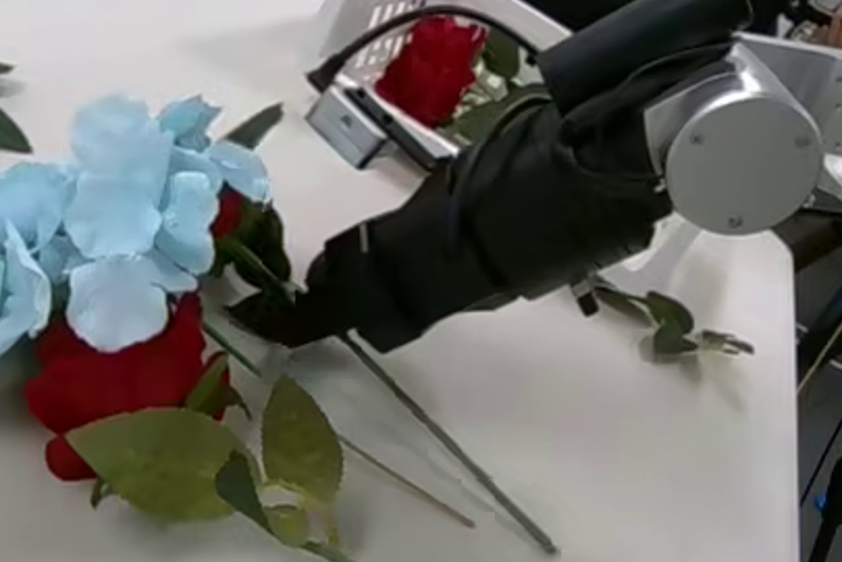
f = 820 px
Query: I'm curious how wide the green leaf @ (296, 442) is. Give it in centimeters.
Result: 3.1 centimetres
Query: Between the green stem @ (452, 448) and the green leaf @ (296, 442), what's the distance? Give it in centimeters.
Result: 14.0 centimetres
